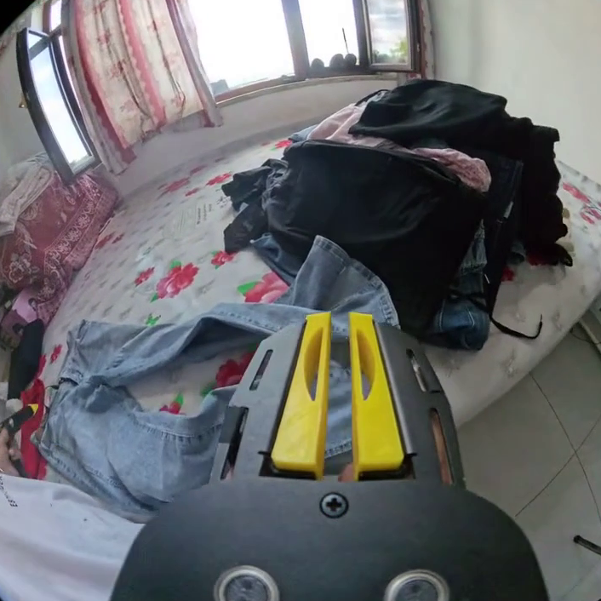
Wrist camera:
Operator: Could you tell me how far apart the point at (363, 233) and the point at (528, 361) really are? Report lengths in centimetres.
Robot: 38.3 cm
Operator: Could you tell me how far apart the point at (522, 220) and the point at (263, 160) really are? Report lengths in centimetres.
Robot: 119.2 cm
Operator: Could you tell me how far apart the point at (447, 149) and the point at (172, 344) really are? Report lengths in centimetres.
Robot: 64.1 cm
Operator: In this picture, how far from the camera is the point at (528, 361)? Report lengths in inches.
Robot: 11.5 in
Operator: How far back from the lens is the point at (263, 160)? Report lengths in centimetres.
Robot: 116.4 cm
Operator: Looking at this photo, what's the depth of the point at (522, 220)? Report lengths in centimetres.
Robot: 36.1 cm
